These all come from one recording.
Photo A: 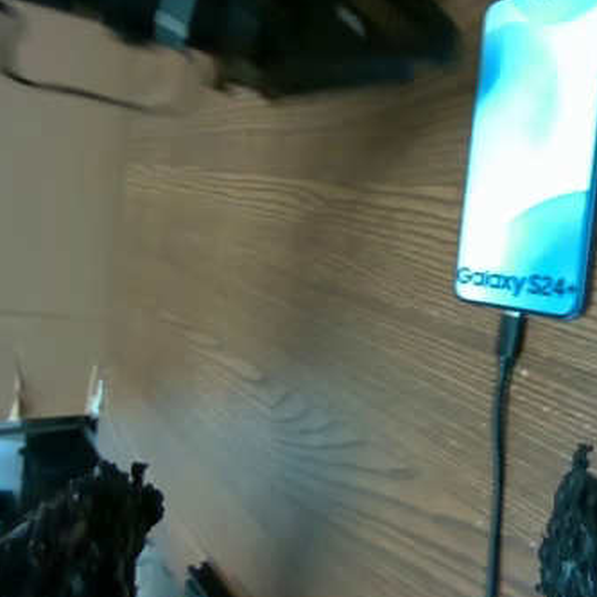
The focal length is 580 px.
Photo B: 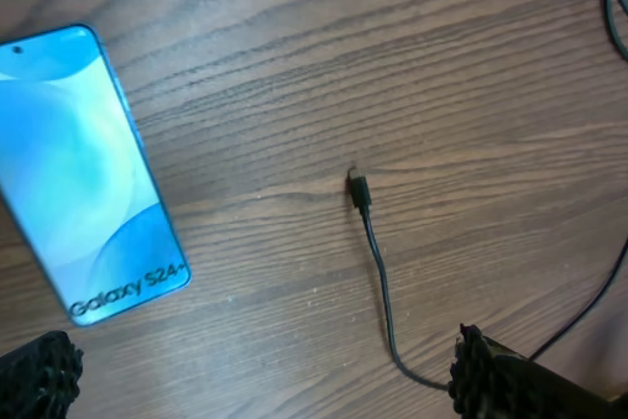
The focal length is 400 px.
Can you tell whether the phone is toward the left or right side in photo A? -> right
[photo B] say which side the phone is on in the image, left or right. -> left
